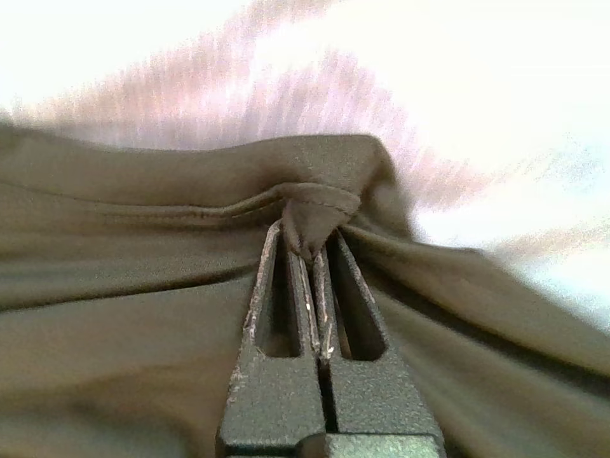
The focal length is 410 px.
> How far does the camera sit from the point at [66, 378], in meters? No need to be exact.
That's 0.15 meters.
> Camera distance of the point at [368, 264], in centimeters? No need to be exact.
The point at [368, 264] sits about 14 centimeters away.
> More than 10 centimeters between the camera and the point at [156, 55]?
Yes
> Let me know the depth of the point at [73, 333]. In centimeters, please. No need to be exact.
15 centimeters, roughly.
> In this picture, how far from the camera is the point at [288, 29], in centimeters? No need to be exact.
It's about 14 centimeters away.
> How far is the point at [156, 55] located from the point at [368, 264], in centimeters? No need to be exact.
Roughly 10 centimeters in a straight line.
